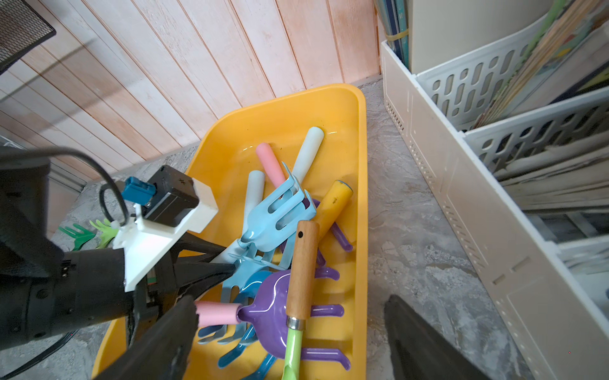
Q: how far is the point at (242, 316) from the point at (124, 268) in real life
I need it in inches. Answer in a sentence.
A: A string stretched from the point at (124, 268) to the point at (242, 316) would measure 4.4 inches.
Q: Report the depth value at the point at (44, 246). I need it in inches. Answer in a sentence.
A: The camera depth at the point at (44, 246) is 5.8 inches.
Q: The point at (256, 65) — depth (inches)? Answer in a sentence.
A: The point at (256, 65) is at a depth of 15.8 inches.
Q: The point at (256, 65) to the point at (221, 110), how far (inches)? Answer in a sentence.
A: The distance from the point at (256, 65) to the point at (221, 110) is 5.3 inches.
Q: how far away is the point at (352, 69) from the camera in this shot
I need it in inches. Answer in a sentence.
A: The point at (352, 69) sits 15.4 inches from the camera.
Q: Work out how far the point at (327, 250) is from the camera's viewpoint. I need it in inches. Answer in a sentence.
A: The point at (327, 250) is at a depth of 9.4 inches.
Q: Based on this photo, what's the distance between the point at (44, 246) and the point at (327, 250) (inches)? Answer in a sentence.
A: The real-world distance between the point at (44, 246) and the point at (327, 250) is approximately 9.1 inches.
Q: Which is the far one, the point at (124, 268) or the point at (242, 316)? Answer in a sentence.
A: Of the point at (124, 268) and the point at (242, 316), the more remote from the camera is the point at (242, 316).
